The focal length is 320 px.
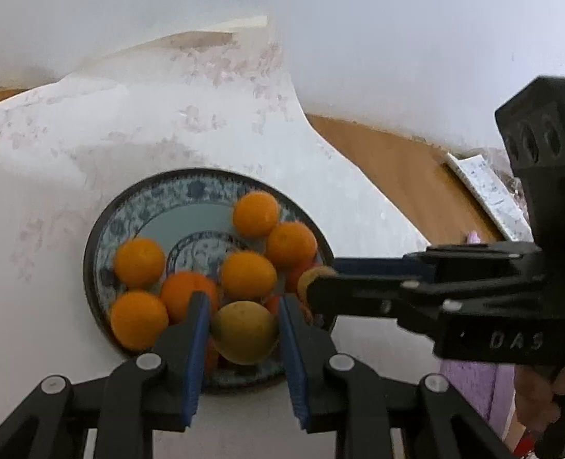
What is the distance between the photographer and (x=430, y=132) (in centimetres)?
49.5

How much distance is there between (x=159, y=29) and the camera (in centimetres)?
28.1

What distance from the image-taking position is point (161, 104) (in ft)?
1.06

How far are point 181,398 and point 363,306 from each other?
8.6cm

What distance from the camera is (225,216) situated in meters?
0.25

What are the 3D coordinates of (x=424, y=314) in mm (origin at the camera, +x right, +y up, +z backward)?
(53, -31, -106)

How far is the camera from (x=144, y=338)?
0.477 ft

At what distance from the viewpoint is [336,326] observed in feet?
0.76

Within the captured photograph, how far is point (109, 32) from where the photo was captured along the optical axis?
26.5 cm

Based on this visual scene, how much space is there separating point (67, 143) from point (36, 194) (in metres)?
0.07

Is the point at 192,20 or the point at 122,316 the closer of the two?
the point at 122,316

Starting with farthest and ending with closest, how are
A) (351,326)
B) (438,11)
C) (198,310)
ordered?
(438,11), (351,326), (198,310)

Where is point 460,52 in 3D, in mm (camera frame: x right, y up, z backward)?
(277, 257, -369)

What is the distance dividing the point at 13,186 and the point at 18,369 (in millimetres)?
154

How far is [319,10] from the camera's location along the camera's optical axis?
302 millimetres

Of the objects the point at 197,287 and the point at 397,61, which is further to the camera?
the point at 397,61

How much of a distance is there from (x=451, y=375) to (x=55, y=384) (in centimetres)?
28.2

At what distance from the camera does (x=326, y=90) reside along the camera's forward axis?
398 millimetres

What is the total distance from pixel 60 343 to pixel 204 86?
314mm

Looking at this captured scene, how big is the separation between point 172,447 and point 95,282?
4.36 inches

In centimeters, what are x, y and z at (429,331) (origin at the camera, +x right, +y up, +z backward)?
(5.3, -3.6, -10.1)

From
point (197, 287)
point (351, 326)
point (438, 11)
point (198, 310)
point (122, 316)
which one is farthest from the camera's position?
point (438, 11)

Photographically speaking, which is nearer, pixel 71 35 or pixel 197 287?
pixel 197 287
